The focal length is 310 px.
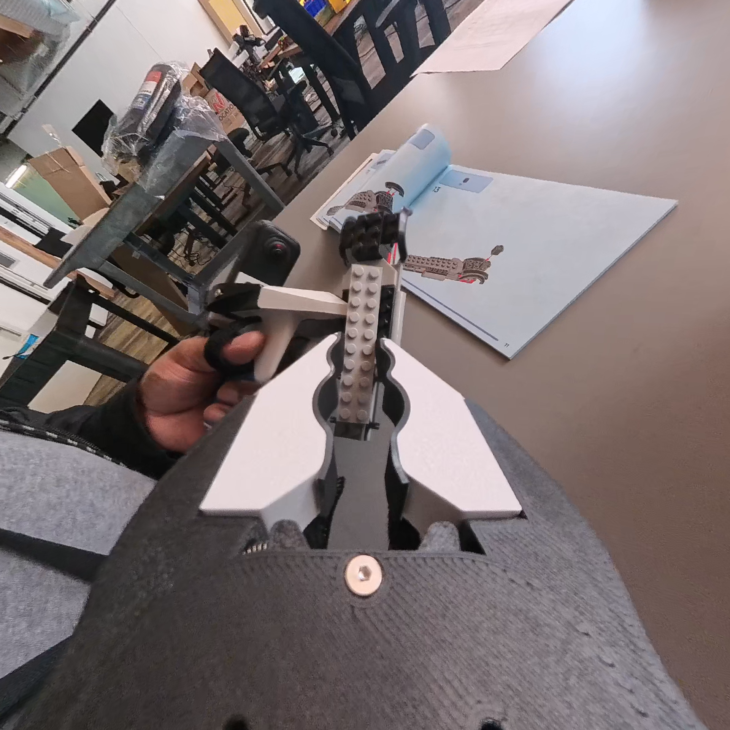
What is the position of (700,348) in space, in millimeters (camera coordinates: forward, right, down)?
(138, 152, -8)

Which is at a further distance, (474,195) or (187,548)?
(474,195)

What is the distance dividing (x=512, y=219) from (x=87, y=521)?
14.03 inches

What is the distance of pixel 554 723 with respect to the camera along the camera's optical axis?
3.8 centimetres

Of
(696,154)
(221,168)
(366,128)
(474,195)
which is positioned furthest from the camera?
(221,168)

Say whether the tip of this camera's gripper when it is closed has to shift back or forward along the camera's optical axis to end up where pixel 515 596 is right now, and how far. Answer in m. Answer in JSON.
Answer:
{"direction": "back", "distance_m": 0.104}

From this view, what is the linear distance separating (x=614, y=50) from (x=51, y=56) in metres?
7.779

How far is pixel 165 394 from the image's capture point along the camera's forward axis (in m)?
0.219

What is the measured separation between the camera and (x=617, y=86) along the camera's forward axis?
0.778 ft

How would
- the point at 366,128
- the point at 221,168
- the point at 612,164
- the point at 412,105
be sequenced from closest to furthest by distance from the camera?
the point at 612,164, the point at 412,105, the point at 366,128, the point at 221,168

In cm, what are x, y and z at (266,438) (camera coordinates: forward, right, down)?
(8.0, -2.6, 1.9)

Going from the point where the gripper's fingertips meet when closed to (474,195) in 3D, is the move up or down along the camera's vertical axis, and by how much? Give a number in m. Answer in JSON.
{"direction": "up", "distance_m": 0.132}

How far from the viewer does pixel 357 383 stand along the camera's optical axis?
0.472 ft

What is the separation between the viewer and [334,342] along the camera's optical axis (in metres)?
0.124

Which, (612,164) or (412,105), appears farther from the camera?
(412,105)

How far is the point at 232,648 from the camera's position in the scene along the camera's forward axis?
43 mm

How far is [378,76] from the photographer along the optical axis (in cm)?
329.3

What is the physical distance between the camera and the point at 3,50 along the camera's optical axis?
14.437 ft

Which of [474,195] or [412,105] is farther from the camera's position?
[412,105]

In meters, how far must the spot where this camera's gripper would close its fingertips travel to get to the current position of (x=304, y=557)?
0.112

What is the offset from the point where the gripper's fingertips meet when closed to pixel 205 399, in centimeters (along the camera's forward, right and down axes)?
(8.1, -12.0, 4.1)

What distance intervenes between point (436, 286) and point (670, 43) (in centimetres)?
24.7

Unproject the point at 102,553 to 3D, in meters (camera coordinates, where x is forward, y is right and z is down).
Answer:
(0.187, -0.160, 0.115)

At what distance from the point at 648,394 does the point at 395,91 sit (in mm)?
1481

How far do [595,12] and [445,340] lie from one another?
371mm

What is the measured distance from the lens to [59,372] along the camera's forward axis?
3.510 metres

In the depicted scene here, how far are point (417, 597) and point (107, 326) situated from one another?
6.235m
